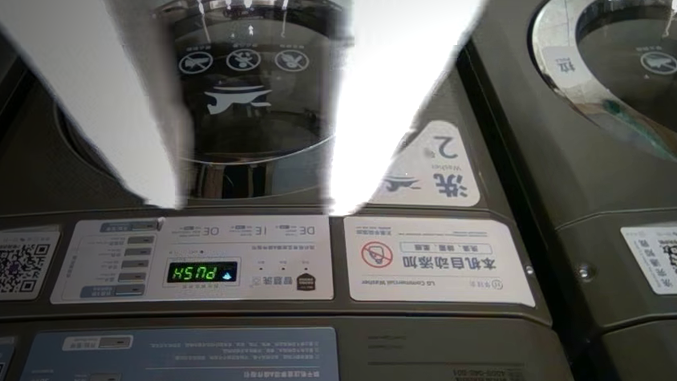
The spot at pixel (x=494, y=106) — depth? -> 81 centimeters.
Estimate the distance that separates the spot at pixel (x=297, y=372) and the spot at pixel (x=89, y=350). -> 19 centimeters.
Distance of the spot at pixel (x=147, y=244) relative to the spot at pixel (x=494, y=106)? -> 54 centimeters.
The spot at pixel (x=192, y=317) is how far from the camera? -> 50 centimeters.
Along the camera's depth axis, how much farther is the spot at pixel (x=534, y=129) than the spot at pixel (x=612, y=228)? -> 12 centimeters.
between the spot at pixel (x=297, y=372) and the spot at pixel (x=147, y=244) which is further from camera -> The spot at pixel (x=147, y=244).
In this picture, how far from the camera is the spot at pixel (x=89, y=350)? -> 47 centimeters.
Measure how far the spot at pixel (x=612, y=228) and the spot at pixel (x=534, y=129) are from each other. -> 18 centimeters.
